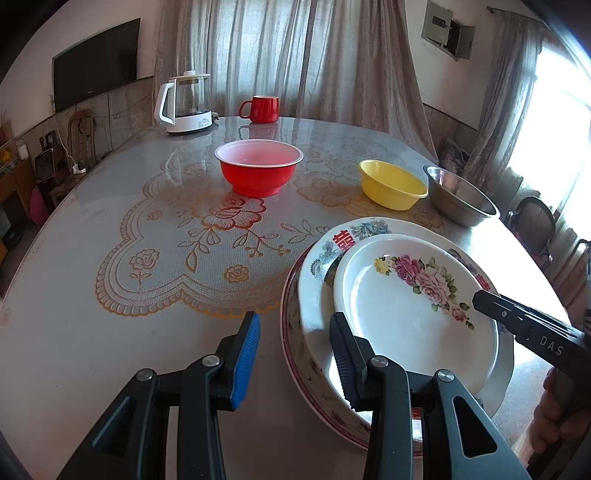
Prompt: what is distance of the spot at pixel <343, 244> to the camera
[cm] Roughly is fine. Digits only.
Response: 18

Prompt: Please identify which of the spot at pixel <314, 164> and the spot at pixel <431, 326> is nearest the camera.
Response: spot at pixel <431, 326>

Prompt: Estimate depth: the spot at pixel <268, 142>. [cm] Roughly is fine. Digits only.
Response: 31

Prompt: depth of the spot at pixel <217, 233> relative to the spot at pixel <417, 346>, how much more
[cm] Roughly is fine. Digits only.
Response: 8

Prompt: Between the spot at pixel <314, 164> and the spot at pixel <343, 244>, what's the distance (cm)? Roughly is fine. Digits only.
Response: 27

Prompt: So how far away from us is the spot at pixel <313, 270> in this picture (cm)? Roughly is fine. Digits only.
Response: 15

